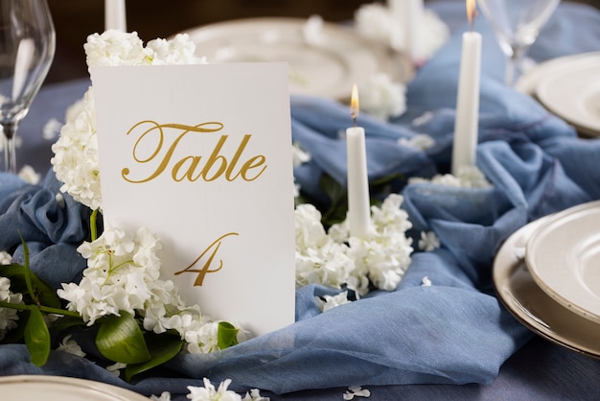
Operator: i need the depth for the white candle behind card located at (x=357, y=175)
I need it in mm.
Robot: 907 mm
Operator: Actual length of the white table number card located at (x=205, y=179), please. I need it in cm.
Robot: 18.6 cm
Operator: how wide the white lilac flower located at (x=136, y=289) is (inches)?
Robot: 2.7 in
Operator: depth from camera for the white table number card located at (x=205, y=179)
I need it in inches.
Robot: 32.4 in
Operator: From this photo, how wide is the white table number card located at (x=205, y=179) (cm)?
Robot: 13.0 cm
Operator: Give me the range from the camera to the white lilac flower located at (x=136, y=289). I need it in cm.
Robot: 79.7 cm
